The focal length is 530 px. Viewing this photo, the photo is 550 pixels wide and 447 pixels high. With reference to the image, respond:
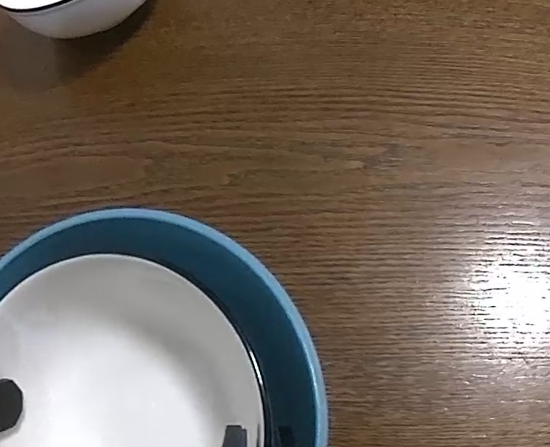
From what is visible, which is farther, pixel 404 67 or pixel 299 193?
pixel 404 67

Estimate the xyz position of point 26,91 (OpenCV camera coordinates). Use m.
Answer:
(-0.162, -0.093, 0.319)

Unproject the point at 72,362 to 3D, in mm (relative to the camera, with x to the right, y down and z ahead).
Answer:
(-67, 45, 164)

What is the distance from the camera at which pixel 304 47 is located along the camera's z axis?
30.3 cm

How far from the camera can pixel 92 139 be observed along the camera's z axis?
294 millimetres

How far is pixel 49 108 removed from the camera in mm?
310

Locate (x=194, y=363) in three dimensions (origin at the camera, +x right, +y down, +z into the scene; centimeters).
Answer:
(-2.5, 4.3, 15.9)

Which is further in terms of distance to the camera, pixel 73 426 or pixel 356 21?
pixel 356 21

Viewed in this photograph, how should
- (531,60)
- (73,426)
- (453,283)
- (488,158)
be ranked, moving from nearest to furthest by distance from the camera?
(73,426) < (453,283) < (488,158) < (531,60)

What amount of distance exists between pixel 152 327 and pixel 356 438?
0.361ft

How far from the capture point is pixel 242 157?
277 mm

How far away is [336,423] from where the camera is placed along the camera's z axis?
0.220m

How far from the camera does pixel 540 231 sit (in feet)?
0.804

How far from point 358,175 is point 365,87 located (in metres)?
0.057

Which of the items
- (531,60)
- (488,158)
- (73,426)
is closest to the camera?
(73,426)

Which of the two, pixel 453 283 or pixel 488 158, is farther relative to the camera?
pixel 488 158

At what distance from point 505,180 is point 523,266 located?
0.046 metres

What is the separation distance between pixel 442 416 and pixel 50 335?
166 millimetres

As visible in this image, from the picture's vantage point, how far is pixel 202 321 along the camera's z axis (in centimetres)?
15.3

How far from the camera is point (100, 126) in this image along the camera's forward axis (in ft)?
0.976

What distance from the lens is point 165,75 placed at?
30.7 centimetres

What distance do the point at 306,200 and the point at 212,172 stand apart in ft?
0.170

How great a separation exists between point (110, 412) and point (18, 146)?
0.207 meters
